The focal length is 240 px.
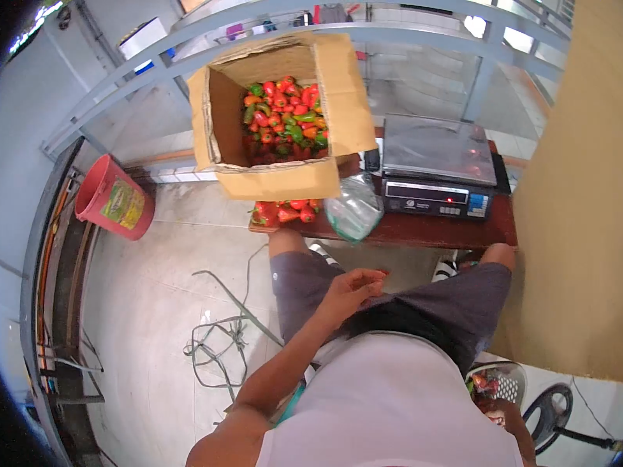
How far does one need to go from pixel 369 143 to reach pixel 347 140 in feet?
0.169

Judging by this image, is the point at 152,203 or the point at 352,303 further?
the point at 152,203

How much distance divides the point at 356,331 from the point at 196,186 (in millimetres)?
1433

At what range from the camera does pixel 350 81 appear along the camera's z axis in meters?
0.427

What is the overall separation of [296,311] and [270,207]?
32.7 cm

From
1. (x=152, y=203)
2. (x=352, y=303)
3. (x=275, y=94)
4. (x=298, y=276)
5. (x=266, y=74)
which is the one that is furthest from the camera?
(x=152, y=203)

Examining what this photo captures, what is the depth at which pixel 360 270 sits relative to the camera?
438 millimetres

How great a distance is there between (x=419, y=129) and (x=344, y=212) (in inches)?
13.94

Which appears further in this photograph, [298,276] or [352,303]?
[298,276]

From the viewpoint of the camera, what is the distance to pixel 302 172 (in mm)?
498

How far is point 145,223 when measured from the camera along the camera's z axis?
1494 millimetres

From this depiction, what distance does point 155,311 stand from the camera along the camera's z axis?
1241mm

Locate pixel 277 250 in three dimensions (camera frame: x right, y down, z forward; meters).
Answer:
(-0.089, 0.044, 0.626)

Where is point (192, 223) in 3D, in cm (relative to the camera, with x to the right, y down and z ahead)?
(-76.0, -5.2, 139.7)

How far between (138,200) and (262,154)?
1.240m

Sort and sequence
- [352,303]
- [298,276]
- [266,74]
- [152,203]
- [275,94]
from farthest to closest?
1. [152,203]
2. [275,94]
3. [266,74]
4. [298,276]
5. [352,303]

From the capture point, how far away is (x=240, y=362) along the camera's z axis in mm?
1020

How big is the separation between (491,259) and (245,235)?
1122 mm

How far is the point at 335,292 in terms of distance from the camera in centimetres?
41.8

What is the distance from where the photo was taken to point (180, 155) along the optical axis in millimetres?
1463

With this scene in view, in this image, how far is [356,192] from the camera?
66.3 cm

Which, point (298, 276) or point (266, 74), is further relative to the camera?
point (266, 74)

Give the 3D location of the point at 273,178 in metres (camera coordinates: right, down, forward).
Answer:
(-0.086, -0.120, 0.515)
